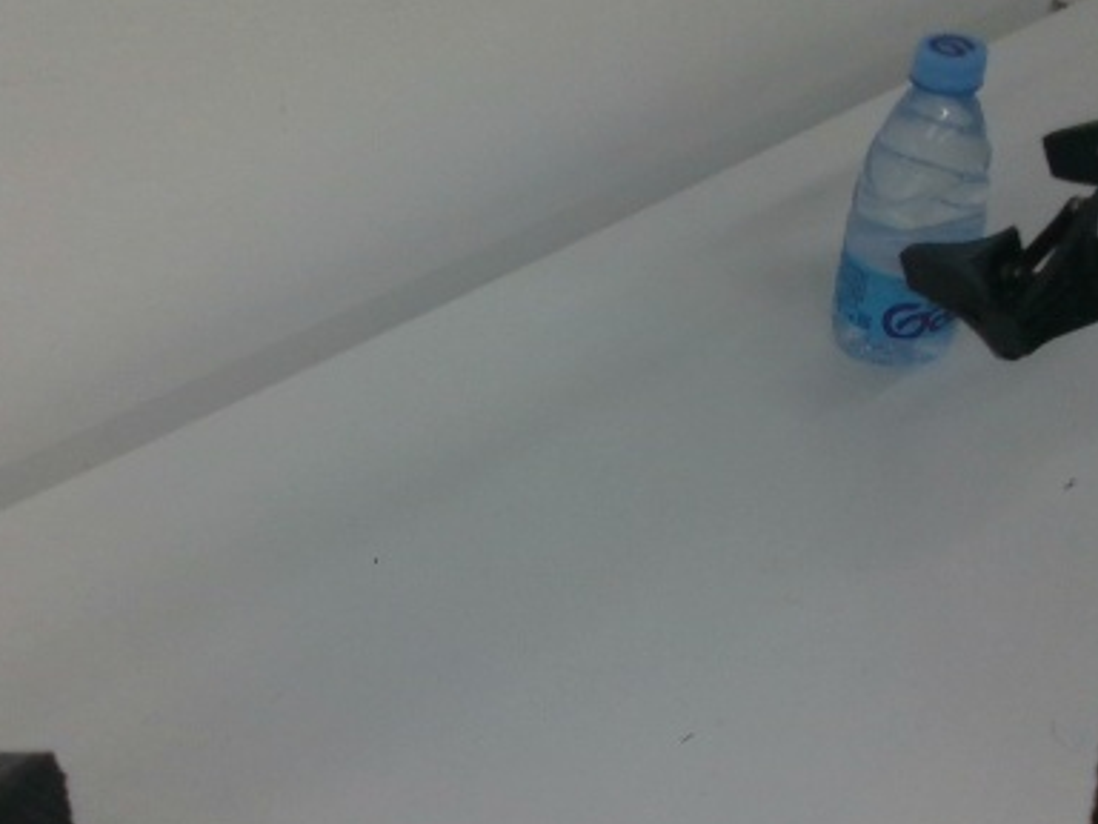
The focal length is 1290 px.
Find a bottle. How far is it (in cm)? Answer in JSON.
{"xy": [919, 195], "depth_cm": 59.9}
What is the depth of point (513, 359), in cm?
65.2
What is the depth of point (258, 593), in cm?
56.0
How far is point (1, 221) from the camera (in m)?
0.58
